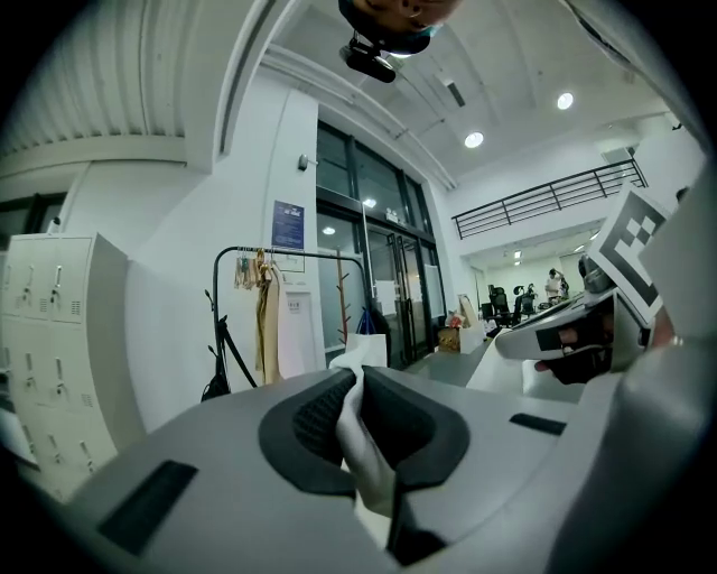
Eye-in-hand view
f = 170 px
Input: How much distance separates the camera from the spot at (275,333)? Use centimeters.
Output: About 73.7 cm.
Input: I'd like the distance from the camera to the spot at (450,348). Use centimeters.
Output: About 340.1 cm.
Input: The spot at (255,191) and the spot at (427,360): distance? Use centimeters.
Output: About 385.7 cm.
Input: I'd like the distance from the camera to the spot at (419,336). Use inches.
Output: About 132.3 in.
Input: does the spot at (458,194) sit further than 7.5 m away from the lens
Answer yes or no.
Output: No.
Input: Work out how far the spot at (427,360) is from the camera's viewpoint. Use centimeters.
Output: About 313.3 cm.
